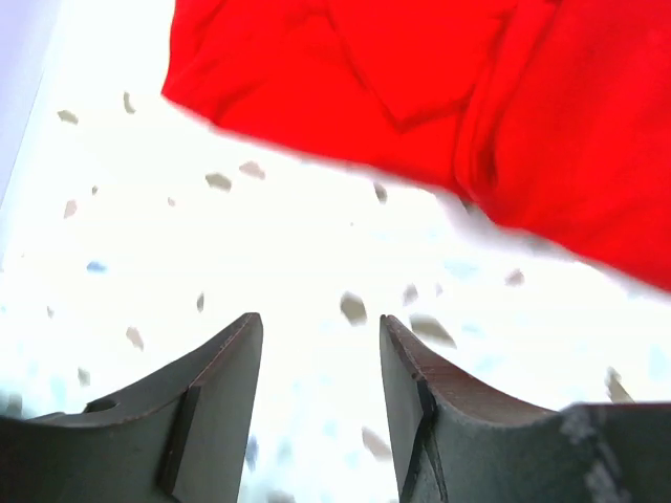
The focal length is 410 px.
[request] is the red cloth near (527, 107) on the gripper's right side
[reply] Yes
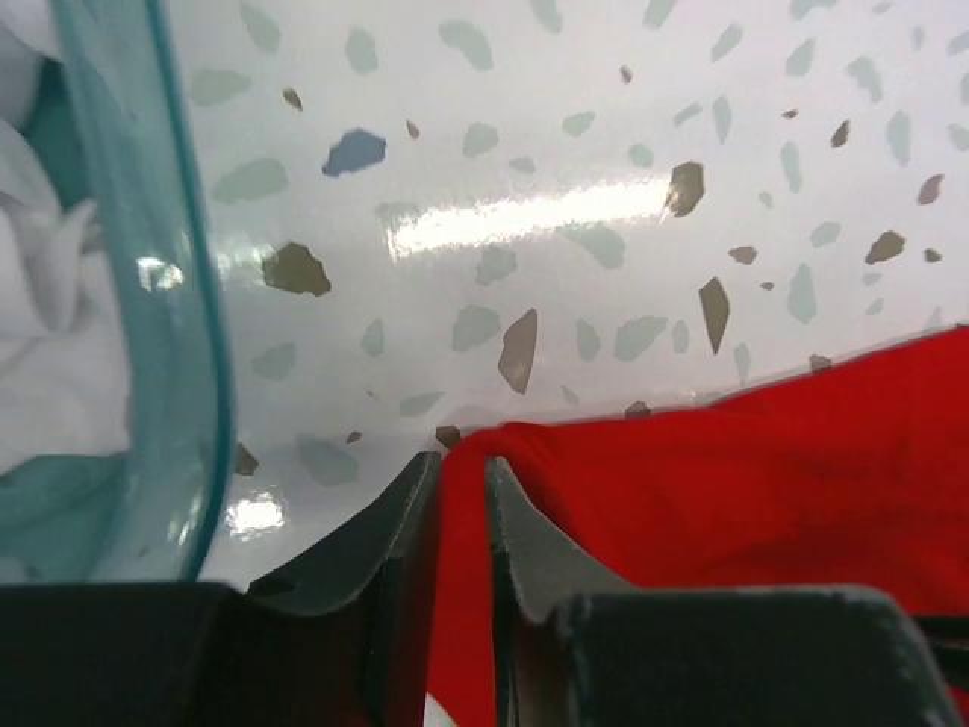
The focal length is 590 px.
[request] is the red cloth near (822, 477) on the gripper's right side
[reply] Yes
